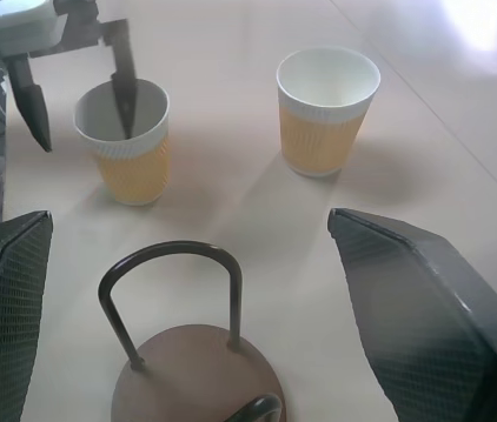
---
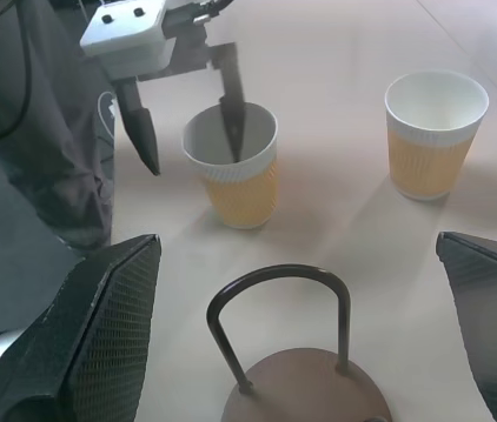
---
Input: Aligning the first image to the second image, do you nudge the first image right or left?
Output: right
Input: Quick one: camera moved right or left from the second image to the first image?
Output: right
